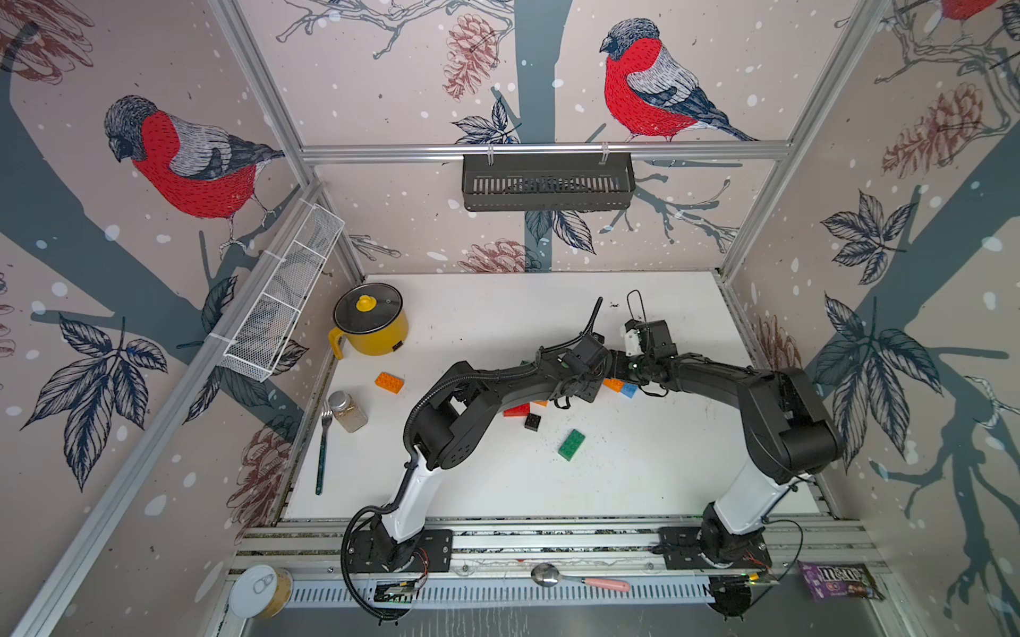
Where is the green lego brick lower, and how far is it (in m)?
(569, 447), 0.867 m
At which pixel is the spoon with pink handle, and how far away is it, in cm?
(545, 575), 73.4 cm
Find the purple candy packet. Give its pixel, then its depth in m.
(822, 580), 0.697 m
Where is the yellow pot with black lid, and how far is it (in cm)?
(372, 318), 98.1 cm
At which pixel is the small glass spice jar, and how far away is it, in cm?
(344, 406), 83.5 cm
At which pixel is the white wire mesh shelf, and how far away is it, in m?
(287, 281), 0.902 m
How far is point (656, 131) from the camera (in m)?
0.934
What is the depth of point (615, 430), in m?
0.904
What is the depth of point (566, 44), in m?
0.800
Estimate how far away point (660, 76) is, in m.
0.845
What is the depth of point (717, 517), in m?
0.656
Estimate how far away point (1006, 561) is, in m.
0.537
